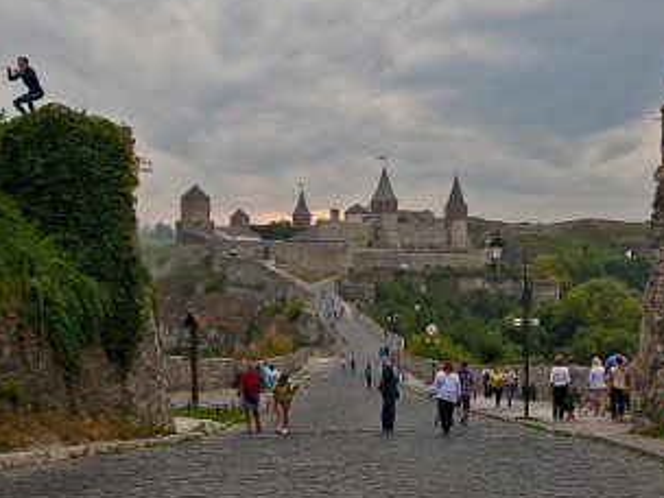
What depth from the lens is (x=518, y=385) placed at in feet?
132

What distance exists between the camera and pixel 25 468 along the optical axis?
39.3 ft

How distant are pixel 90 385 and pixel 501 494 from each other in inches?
315

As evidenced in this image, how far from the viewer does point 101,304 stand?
54.0 feet

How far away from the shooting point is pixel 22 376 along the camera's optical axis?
45.9ft

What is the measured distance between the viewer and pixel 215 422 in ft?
74.1

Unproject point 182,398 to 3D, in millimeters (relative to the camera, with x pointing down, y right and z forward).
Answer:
(5474, -5476, 36198)

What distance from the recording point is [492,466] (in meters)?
12.6

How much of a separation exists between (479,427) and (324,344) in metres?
57.1

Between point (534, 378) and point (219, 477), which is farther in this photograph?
point (534, 378)

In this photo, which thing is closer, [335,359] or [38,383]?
[38,383]

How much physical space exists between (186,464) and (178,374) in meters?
26.6

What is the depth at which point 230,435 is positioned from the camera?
1946 cm

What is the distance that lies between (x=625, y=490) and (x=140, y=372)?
9594 millimetres

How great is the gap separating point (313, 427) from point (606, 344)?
59446 millimetres

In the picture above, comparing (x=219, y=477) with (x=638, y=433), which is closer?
(x=219, y=477)

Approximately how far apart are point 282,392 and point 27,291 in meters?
6.64

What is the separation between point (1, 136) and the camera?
1735 centimetres

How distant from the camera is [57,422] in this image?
14.3 m

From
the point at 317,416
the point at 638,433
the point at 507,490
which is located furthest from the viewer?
the point at 317,416

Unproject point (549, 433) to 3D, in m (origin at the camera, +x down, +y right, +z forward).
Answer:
(3.61, 4.25, 19.25)

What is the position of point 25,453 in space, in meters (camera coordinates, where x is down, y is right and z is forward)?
(2.55, -3.84, 12.41)

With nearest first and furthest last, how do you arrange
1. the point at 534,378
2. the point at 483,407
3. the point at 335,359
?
the point at 483,407 < the point at 534,378 < the point at 335,359
